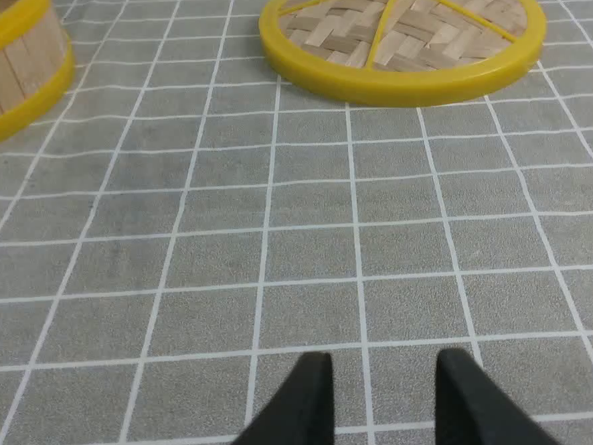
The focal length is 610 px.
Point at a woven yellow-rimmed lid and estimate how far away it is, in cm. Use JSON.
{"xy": [402, 33], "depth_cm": 44.1}
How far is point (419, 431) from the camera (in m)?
0.24
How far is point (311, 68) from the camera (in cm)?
42.7
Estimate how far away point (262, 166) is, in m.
0.37
